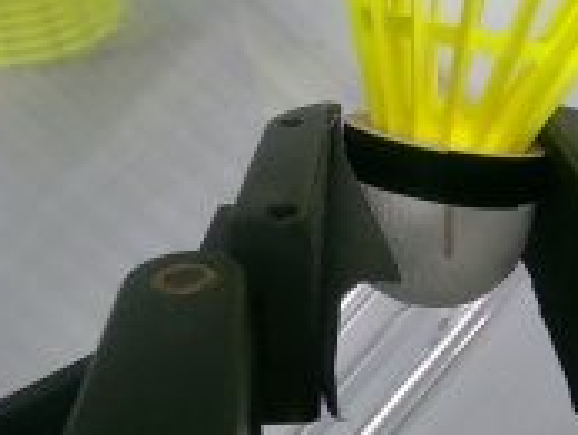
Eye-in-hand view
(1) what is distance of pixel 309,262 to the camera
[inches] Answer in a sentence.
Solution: From the lens, pixel 309,262 is about 3.2 inches away.
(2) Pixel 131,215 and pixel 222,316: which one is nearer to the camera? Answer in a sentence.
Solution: Comparing pixel 131,215 and pixel 222,316, the smaller distance from the camera belongs to pixel 222,316.
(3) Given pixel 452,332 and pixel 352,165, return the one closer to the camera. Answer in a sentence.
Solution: For pixel 452,332 versus pixel 352,165, closer to the camera is pixel 352,165.
